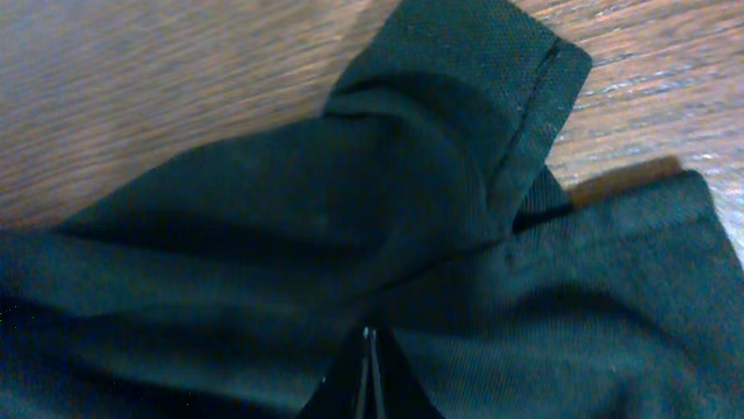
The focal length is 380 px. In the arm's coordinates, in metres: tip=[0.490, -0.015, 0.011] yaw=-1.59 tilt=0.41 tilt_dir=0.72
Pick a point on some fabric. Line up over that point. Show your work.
Fabric: at (376, 221)
Spot straight below the gripper: (384, 319)
Offset right in the image ≈ -0.003 m
Offset up in the image ≈ 0.030 m
Image right, in the arm's axes = (cos(yaw), sin(yaw)) = (cos(-1.59), sin(-1.59)) = (-0.019, -1.000)
Image up, in the arm's axes = (-sin(yaw), cos(yaw)) = (1.000, -0.019)
Move = offset right * image right + offset up * image up = -0.003 * (-0.019, -1.000) + 0.030 * (1.000, -0.019) = (0.030, 0.002) m
Target = tip + move = (0.490, -0.015) + (0.030, 0.002) = (0.520, -0.013) m
Distance to move = sqrt(0.030^2 + 0.002^2) = 0.030 m
Lined up before the move (within 0.02 m)? 0.030 >= 0.02, so no
